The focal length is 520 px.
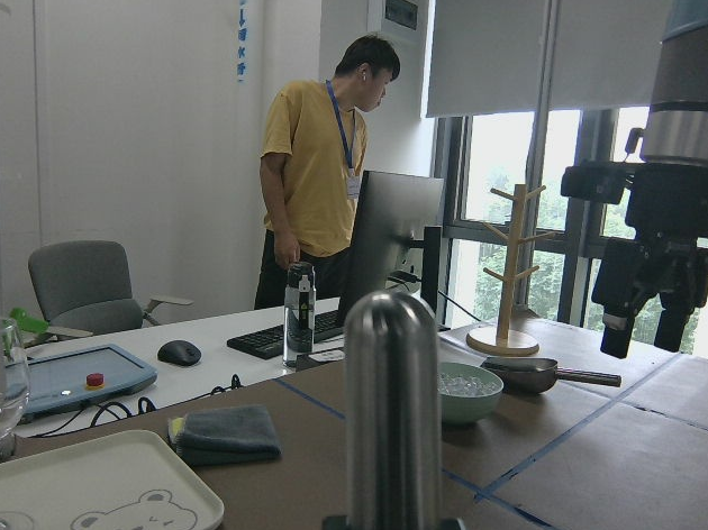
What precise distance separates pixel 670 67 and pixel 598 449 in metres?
0.481

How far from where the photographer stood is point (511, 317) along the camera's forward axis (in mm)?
1347

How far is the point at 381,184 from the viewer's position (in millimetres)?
1057

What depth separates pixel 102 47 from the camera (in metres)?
2.255

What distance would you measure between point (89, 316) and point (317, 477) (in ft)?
5.526

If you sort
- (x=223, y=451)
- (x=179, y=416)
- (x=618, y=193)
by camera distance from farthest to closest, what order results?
(x=179, y=416) > (x=223, y=451) > (x=618, y=193)

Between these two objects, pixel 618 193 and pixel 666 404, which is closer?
pixel 618 193

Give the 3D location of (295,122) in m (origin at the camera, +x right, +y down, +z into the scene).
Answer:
(-0.219, -0.529, 1.950)

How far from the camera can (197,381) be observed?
42.51 inches

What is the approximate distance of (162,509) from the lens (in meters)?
0.510

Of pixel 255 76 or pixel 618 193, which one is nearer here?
pixel 618 193

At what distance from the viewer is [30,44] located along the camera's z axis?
6.806ft

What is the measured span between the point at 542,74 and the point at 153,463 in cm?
119.3

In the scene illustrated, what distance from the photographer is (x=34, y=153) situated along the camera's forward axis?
2149 mm

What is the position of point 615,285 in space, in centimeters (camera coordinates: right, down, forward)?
(21.7, 1.7, 43.3)

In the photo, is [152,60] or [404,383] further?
[152,60]

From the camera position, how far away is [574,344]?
1145 mm

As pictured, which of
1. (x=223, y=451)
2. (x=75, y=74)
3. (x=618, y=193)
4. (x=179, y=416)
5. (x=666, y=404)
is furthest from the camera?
(x=75, y=74)

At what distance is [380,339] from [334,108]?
6.478 feet

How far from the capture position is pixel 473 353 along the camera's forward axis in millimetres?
1048

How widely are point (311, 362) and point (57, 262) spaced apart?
51.56 inches

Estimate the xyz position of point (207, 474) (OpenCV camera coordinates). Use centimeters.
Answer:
(-16.2, 23.2, 57.7)

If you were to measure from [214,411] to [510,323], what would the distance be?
32.32 inches
